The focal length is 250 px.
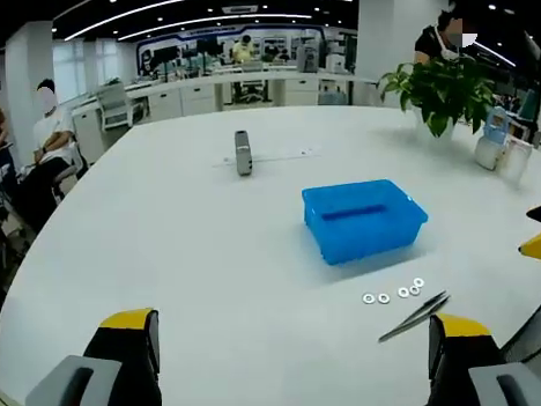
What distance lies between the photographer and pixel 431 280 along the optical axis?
0.899 ft

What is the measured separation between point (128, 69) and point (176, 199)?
6.17 metres

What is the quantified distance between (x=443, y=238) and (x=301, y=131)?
568 millimetres

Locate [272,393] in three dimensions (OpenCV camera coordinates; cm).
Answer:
(-0.4, 18.6, 18.4)

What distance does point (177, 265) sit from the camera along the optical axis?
12.95 inches

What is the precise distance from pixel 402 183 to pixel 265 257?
36.1 cm

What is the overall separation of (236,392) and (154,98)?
9.011 feet

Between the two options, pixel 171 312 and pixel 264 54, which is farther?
pixel 264 54

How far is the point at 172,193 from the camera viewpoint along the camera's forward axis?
0.49 m

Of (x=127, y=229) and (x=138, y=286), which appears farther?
(x=127, y=229)

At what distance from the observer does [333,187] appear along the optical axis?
0.38 m

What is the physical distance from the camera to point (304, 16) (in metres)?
4.26

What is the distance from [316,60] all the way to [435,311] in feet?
11.28

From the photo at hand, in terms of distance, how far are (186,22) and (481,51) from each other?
6371 millimetres

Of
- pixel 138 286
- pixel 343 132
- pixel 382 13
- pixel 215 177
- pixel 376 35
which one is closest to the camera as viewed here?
pixel 138 286

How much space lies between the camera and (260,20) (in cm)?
432.9

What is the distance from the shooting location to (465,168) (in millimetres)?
551

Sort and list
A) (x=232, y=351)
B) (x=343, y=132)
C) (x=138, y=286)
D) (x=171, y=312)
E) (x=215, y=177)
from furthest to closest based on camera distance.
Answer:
1. (x=343, y=132)
2. (x=215, y=177)
3. (x=138, y=286)
4. (x=171, y=312)
5. (x=232, y=351)

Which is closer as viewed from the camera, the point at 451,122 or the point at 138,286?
the point at 138,286

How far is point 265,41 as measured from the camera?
4.58m

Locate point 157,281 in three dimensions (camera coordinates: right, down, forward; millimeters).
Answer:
(-160, 109, 303)

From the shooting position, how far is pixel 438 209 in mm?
403

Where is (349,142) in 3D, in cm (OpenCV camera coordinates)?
(23.6, -18.1, 68.9)
